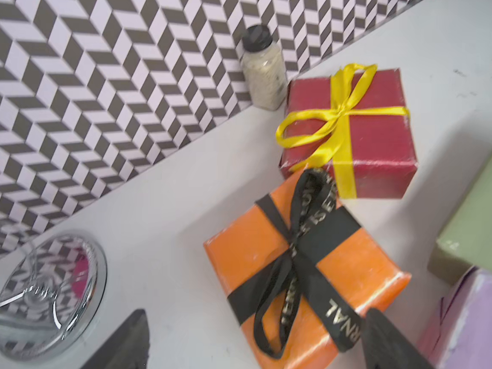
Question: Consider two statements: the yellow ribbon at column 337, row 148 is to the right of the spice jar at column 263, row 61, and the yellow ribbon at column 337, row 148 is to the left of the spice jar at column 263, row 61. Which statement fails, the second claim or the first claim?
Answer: the second claim

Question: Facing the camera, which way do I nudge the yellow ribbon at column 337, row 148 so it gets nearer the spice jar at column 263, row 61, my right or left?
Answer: right

